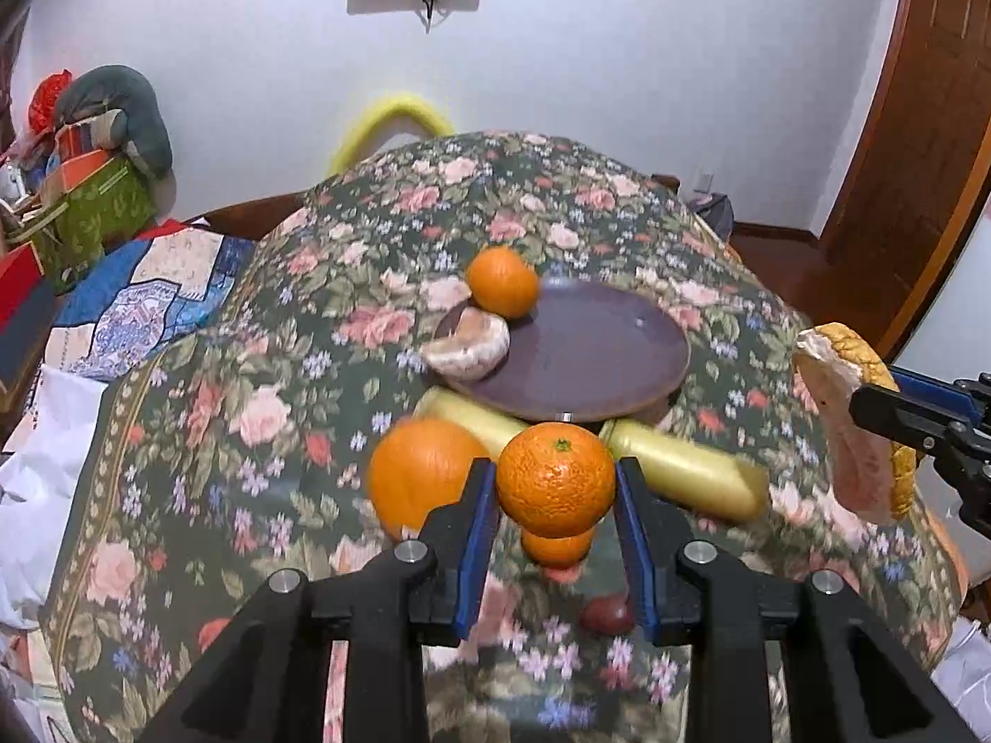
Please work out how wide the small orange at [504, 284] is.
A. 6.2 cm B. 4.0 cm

A

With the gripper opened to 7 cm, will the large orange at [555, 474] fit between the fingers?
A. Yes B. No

A

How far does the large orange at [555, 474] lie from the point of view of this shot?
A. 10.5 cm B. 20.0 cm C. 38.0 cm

A

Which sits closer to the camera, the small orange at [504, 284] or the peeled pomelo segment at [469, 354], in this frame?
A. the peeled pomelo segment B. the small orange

A

